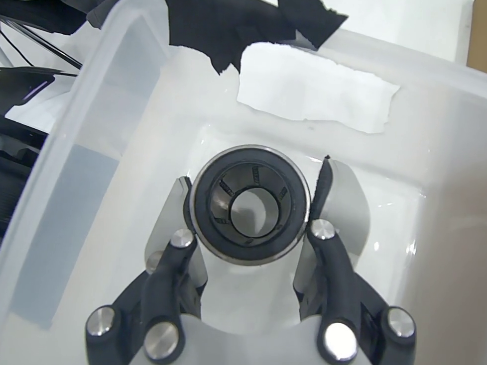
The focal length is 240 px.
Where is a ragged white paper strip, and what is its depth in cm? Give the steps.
Pixel: (287, 82)
Edge pixels: (241, 67), (388, 114)
Apparent size = sqrt((388 - 241)^2 + (114 - 67)^2) = 154 px
Actual size ≈ 7.1 cm
Distance from the camera = focal length * actual size / apparent size = 240 * 7.1 / 154 = 11.1 cm
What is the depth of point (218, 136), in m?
0.180
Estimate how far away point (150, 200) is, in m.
0.171
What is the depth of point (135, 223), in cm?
16.9
